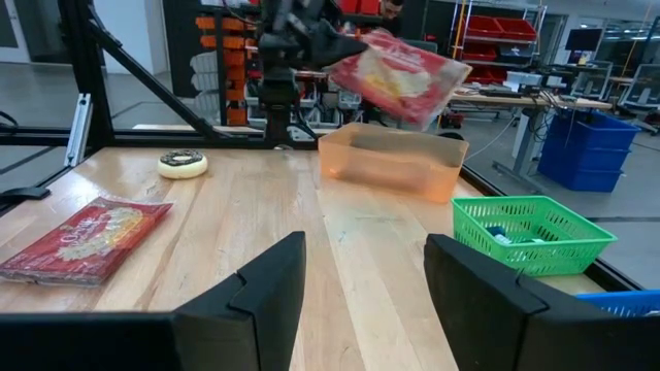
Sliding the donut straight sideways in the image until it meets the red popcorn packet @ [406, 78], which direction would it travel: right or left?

Right

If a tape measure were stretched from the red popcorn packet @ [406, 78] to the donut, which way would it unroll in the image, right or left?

Left

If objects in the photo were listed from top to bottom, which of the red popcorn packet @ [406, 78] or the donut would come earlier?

The red popcorn packet

